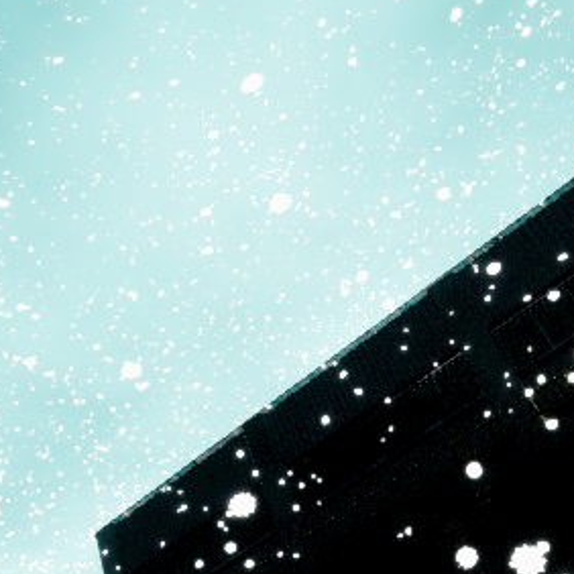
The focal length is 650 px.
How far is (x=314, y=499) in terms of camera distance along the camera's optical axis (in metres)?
20.0

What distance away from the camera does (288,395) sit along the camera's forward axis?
22256mm

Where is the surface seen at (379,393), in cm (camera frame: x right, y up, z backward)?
(295, -351, -2016)

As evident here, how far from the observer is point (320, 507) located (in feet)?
64.3

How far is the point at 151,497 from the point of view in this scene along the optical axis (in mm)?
24227

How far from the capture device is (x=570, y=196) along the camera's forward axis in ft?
63.0

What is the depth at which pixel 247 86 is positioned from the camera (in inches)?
193

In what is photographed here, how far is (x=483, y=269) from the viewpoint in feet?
65.2

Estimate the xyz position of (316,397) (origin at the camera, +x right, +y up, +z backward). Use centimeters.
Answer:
(102, -389, -2158)

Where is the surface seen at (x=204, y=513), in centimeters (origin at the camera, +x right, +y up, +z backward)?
(-295, -821, -2235)

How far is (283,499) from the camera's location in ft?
66.7

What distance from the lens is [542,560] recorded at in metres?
2.22
